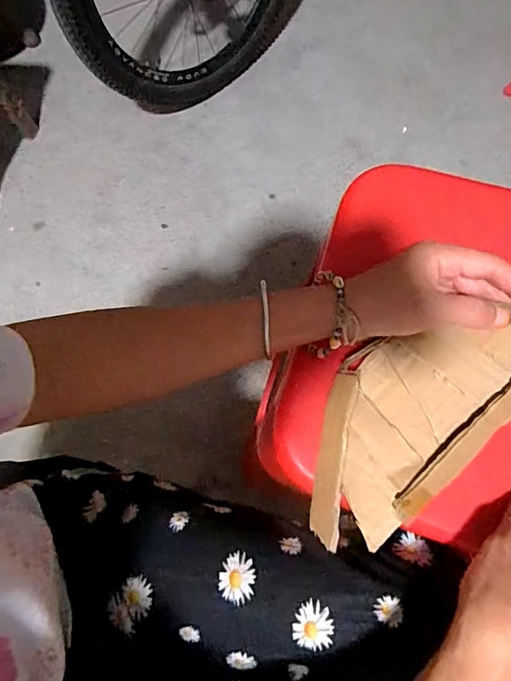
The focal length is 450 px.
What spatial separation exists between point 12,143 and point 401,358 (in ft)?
3.390

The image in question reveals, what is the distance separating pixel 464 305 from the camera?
291 millimetres

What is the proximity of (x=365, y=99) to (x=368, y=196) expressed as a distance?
73.0 centimetres

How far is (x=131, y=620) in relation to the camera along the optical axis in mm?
370

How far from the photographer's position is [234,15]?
39.42 inches

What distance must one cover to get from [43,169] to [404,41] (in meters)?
0.915

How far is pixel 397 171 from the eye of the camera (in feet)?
1.262

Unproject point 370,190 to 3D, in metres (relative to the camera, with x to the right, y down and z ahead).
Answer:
(0.101, -0.134, 0.383)

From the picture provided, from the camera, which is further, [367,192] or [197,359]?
[367,192]

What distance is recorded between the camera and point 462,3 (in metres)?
1.041

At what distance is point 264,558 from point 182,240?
68.8 centimetres

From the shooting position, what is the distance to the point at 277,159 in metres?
0.942

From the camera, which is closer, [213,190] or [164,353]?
[164,353]

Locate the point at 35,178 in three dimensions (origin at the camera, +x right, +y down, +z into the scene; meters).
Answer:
(-0.498, -0.373, 0.977)

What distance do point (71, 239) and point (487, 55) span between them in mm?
1037

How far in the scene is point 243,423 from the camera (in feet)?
2.728

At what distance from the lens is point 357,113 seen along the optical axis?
0.949 metres

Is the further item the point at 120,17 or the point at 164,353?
the point at 120,17

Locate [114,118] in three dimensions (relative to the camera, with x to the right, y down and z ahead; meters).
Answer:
(-0.329, -0.525, 0.996)

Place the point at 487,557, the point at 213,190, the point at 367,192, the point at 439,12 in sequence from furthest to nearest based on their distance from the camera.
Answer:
the point at 439,12
the point at 213,190
the point at 367,192
the point at 487,557

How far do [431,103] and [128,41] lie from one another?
660mm

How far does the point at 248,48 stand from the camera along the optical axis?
3.065ft

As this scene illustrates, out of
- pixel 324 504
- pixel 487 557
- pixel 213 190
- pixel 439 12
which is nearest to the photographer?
pixel 487 557
